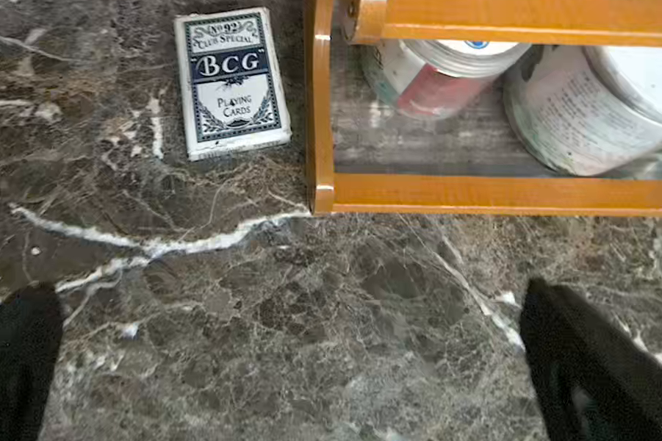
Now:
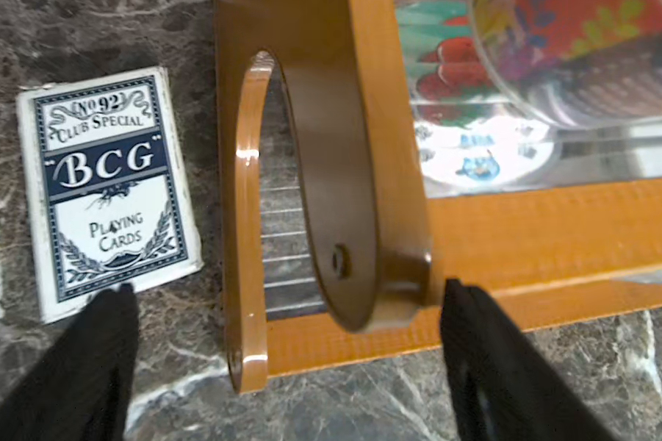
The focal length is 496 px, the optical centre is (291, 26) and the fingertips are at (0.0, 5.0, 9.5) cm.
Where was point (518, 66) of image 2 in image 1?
out of view
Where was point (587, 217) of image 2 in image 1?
[508, 8]
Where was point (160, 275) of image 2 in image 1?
[262, 137]
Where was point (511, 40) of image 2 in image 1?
out of view
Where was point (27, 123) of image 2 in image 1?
[180, 35]
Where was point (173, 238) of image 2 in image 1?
[271, 113]
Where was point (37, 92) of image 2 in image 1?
[186, 19]
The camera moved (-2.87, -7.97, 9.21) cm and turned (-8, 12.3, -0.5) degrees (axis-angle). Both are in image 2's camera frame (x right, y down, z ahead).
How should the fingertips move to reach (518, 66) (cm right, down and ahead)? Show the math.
Same point in image 1: out of view, so can't triangulate
Depth ≈ 11.9 cm
Right of the camera = (x − centre x) × depth ÷ focal length = (518 − 291) × 11.9 ÷ 496 = 5.4 cm
Down from the camera = (y − centre y) × depth ÷ focal length = (66 − 26) × 11.9 ÷ 496 = 1.0 cm
From the fingertips = (right, down, depth) − fingertips = (5.4, 1.0, 11.9) − (0.0, 5.0, 9.5) = (5.4, -4.0, 2.4) cm
Would closing now pinch that exact spot? no
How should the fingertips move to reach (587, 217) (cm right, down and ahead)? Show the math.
Same point in image 1: (508, 8)
Lens distortion: small
With the camera's turn undone = (508, 8) rotated by (8, -12.3, 0.5) degrees = (393, -58)
Shift in y = -58 − 217 = -275 px
Pixels from centre = -58 − 26 = -84 px
Depth = (focal length × move down − pixels from centre × move ahead) ÷ shift = (496 × (-7.97) − (-84) × 9.21) ÷ (-275) = (-3953.12 − (-773.64)) ÷ (-275) = -3179.48 ÷ (-275) = 11.6 cm
Right of the camera ≈ 7.0 cm
Down from the camera ≈ 4.2 cm
From the fingertips = (right, down, depth) − fingertips = (7.0, 4.2, 11.6) − (0.0, 5.0, 9.5) = (7.0, -0.8, 2.1) cm
Would closing now pinch that exact spot? no
